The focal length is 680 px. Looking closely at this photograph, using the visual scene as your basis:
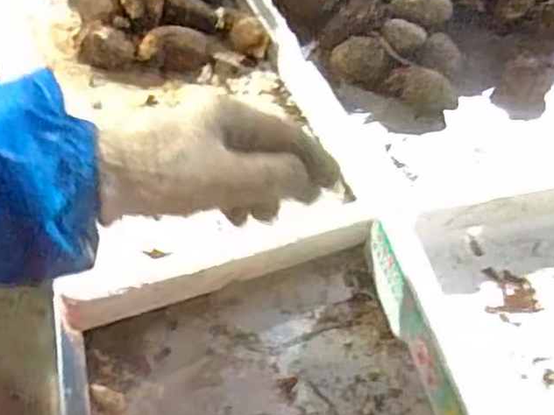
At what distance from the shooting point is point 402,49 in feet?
2.338

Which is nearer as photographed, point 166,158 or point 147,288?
point 166,158

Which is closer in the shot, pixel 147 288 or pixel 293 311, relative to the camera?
pixel 147 288

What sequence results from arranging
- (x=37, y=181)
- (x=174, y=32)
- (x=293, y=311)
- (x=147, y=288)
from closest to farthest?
(x=37, y=181)
(x=147, y=288)
(x=293, y=311)
(x=174, y=32)

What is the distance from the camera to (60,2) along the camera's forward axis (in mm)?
732

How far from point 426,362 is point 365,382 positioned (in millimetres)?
59

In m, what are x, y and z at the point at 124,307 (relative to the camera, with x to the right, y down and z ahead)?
(-0.114, 0.073, 0.523)

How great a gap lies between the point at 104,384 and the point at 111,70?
1.039 ft

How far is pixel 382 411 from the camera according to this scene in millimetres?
541

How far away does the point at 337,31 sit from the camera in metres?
0.751

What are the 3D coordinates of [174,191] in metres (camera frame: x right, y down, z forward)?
(-0.059, -0.010, 0.391)

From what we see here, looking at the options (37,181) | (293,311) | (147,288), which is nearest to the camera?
(37,181)

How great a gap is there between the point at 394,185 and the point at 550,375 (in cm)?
23.8

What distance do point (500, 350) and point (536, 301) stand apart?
58 mm

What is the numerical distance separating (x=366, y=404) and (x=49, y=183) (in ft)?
1.010

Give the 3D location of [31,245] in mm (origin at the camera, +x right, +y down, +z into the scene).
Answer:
(-133, 20, 376)

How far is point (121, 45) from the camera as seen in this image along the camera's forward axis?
66.9 cm

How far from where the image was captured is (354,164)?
70.9cm

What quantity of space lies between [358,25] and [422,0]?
74 millimetres

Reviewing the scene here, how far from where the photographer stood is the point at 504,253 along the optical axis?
60.4cm

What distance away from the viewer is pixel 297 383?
548 mm

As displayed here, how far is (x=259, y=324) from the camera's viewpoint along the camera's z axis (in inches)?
22.67

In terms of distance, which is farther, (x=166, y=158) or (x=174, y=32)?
(x=174, y=32)
